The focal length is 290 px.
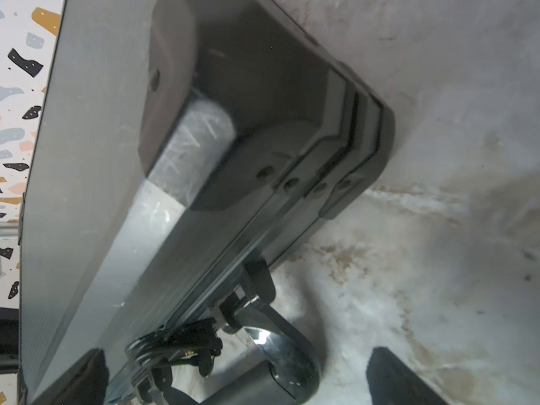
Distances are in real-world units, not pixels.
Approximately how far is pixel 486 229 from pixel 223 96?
110 millimetres

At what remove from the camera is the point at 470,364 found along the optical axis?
120mm

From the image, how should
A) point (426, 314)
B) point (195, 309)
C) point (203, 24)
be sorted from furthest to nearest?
point (195, 309) > point (426, 314) > point (203, 24)

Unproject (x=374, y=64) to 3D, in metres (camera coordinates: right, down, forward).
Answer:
(0.050, -0.063, 0.147)

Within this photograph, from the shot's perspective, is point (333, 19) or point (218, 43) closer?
point (218, 43)

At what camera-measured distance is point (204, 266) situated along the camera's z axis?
0.378ft

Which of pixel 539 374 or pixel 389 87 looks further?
pixel 389 87

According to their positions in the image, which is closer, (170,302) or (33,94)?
(170,302)

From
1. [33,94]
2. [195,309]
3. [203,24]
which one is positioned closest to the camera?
[203,24]

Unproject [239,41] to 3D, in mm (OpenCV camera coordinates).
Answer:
(-8, -37, 69)

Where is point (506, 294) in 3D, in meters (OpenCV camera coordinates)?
(0.084, 0.031, 0.114)

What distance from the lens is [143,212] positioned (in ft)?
0.276

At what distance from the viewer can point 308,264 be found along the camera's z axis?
0.550 ft

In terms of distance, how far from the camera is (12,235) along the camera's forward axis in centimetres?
71.5

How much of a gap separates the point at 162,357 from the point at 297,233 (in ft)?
0.345

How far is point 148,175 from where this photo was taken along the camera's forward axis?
7.8 centimetres

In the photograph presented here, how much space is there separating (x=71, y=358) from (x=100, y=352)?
0.267ft

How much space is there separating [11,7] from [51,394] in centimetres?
44.1

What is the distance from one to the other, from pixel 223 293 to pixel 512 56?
15.0cm

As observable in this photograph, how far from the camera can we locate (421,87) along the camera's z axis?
13.4 centimetres

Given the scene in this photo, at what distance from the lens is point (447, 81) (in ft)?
0.418

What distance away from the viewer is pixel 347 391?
0.494 feet

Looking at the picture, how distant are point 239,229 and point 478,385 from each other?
0.346ft
